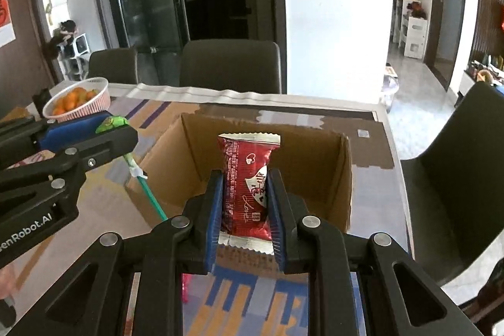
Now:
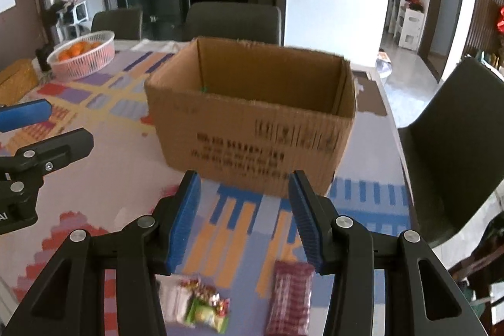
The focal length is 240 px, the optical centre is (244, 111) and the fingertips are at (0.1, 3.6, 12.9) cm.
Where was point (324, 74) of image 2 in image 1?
[321, 154]
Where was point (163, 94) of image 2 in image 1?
[153, 181]
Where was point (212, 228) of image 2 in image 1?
[208, 309]
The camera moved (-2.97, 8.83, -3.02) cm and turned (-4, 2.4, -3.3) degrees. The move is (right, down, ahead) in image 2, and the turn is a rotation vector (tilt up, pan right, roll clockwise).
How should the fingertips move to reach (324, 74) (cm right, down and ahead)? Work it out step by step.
Match in image 1: (321, 154)
Lens distortion: small
Without the rotation = (321, 154) rotated by (4, -2.4, 3.3) degrees = (307, 140)
Shift in y = 140 - 74 = 66 px
Pixels from centre = 140 - 111 = 29 px
Depth = (focal length * move down - pixels from centre * move ahead) / shift = (240 * 8.83 - 29 * (-3.02)) / 66 = (2119.2 - (-87.58)) / 66 = 2206.78 / 66 = 33.4 cm
Right of the camera ~ 11.7 cm
Down from the camera ~ -5.5 cm
From the fingertips = (right, down, depth) - fingertips = (11.7, -5.5, 33.4) - (0.1, 3.6, 12.9) = (11.6, -9.1, 20.5) cm
Between the fingers? no
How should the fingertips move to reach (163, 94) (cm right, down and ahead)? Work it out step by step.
Match in image 1: (153, 181)
Lens distortion: too large to triangulate
Estimated depth ~ 25.2 cm
Right of the camera ~ -8.9 cm
Down from the camera ~ -1.9 cm
From the fingertips = (right, down, depth) - fingertips = (-8.9, -1.9, 25.2) - (0.1, 3.6, 12.9) = (-9.0, -5.5, 12.3) cm
Between the fingers? no
